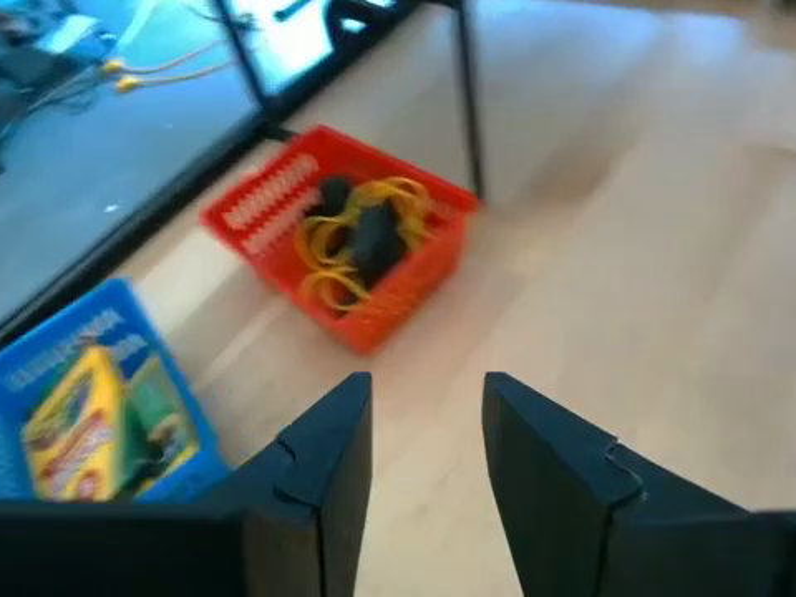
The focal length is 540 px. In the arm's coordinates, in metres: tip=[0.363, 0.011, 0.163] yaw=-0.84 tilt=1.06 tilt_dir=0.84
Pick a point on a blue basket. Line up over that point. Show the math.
Blue basket: at (90, 407)
Where the gripper would land: (474, 590)
Error right in the picture ≈ -0.201 m
Error up in the picture ≈ 0.095 m
Picture right, in the arm's axes = (cos(yaw), sin(yaw)) = (cos(-0.84), sin(-0.84)) = (0.667, -0.745)
Picture up, in the arm's axes = (-sin(yaw), cos(yaw)) = (0.745, 0.667)
Move = error right × picture right + error up × picture up = -0.201 × (0.667, -0.745) + 0.095 × (0.745, 0.667) = (-0.063, 0.213) m
Goal = tip + move = (0.363, 0.011) + (-0.063, 0.213) = (0.300, 0.224) m
Length of the move = √((-0.063)² + 0.213²) = 0.222 m
Lined up already (within 0.02 m)? 0.222 ≥ 0.02, so no
